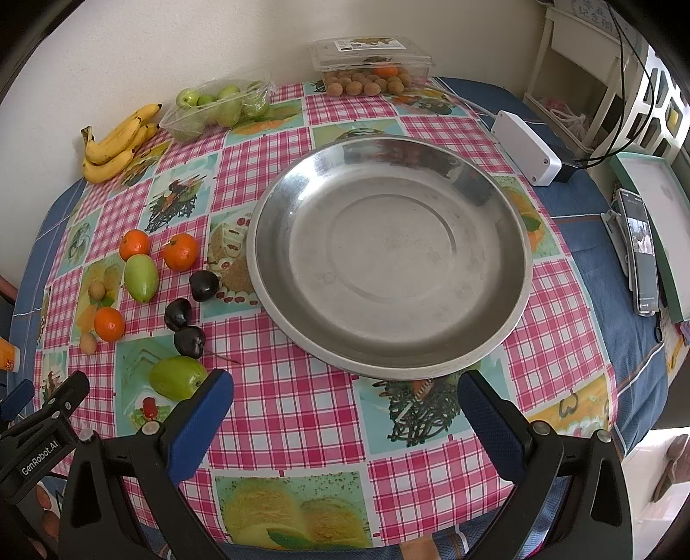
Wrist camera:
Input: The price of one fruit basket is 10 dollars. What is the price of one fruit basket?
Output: 10 dollars
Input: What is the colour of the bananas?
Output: The bananas are yellow.
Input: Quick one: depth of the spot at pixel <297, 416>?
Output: Roughly 0.169 metres from the viewpoint.
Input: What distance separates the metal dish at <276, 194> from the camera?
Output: It's about 0.214 metres away.
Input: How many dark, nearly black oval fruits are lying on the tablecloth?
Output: There are three dark oval fruits on the tablecloth.
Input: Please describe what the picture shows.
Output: The picture shows a table with a patterned cloth, on which a large round metal dish, assorted loose fruits and two clear plastic containers are placed, with two gripper arms in the foreground.
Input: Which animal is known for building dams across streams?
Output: The beaver
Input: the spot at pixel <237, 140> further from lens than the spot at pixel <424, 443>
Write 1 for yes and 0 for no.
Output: 1
